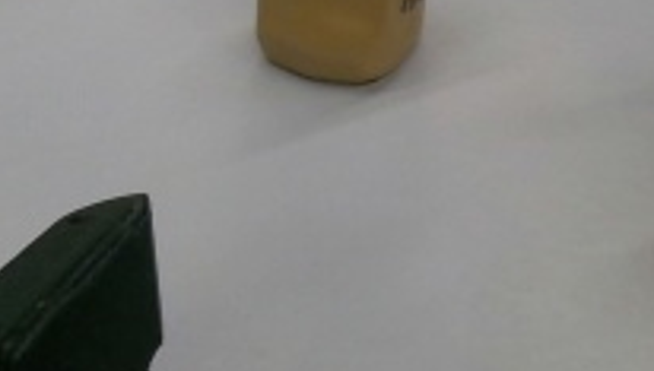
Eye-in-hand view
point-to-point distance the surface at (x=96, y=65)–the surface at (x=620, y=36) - 0.243 meters.
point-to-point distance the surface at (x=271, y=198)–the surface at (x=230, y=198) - 0.014 meters.
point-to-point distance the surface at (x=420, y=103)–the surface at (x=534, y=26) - 0.090 meters.
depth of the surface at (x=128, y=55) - 0.306 meters.
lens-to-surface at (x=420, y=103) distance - 0.283 meters.
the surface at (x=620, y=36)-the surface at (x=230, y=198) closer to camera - The surface at (x=230, y=198).
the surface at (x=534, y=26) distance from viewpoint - 0.331 meters.
